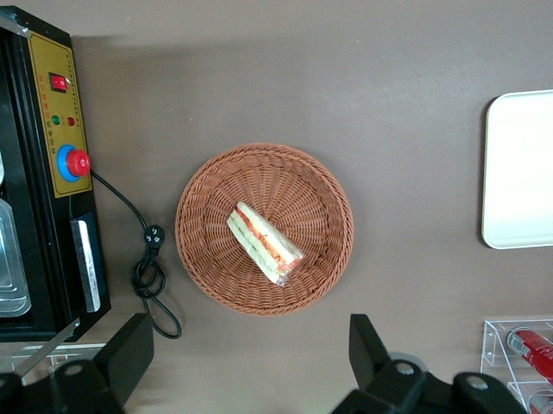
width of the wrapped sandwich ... 5.8 centimeters.
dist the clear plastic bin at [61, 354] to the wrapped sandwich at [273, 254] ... 49.0 centimeters.
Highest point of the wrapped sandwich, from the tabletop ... 12.7 centimeters.
